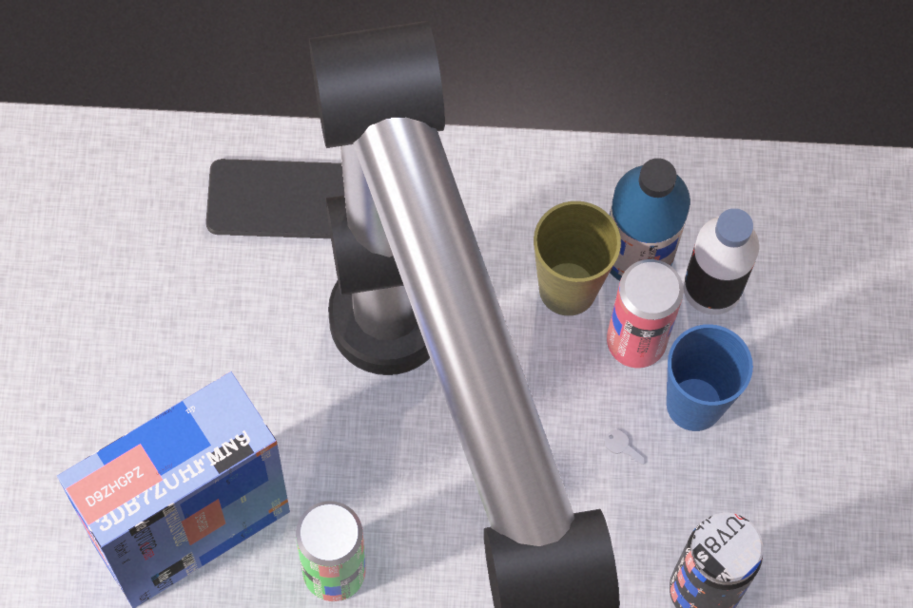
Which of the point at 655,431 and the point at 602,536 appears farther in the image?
the point at 655,431

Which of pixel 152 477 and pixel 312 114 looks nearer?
pixel 152 477

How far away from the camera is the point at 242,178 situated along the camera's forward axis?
79.29 inches

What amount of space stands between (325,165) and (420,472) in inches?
11.65

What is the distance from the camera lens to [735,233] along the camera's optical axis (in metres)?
1.858

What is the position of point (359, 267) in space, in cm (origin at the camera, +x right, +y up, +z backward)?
(-7.5, 2.9, -176.1)

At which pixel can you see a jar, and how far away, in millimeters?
(717, 563), 1754 millimeters

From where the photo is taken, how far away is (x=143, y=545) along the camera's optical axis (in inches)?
68.75

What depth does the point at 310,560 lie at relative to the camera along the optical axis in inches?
69.68

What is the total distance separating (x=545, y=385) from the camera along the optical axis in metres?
1.961

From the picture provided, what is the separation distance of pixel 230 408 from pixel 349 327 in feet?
0.775

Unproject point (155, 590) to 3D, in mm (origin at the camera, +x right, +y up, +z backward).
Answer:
(-251, -239, -1876)

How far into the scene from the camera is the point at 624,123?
9.265ft

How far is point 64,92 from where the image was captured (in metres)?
2.823

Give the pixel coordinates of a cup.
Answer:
(573,254)

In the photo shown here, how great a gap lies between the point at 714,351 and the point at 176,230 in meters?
0.489

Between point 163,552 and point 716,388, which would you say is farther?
point 716,388

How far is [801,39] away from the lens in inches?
113.00

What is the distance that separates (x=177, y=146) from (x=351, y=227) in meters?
0.341
